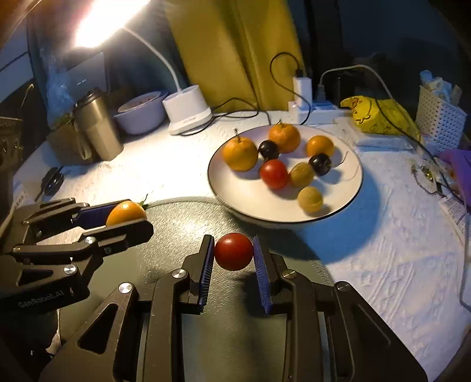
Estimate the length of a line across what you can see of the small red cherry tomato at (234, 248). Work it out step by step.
True size ~ 2.7 cm
Edge pixels: (234, 232), (234, 271)
Size in pixels = 271 - 232 = 39 px
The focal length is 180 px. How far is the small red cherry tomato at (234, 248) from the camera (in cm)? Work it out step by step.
Depth = focal length * true size / size in pixels = 180 * 2.7 / 39 = 12.5 cm
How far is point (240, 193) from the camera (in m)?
0.203
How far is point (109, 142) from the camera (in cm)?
32.7
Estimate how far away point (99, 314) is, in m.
0.043
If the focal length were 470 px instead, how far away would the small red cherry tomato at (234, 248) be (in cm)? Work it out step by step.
Depth = focal length * true size / size in pixels = 470 * 2.7 / 39 = 32.5 cm
